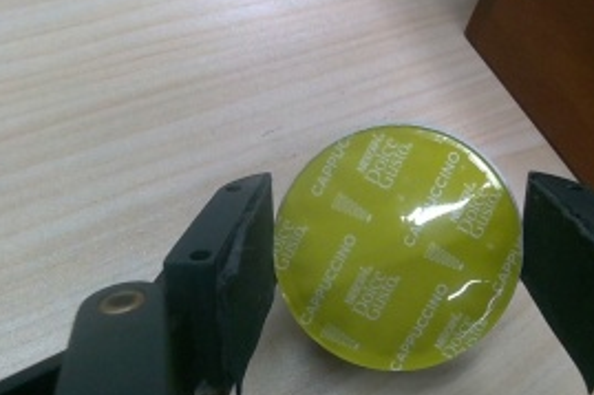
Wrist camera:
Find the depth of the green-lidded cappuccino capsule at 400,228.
~9.2 cm

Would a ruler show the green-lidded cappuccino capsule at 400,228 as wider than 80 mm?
No

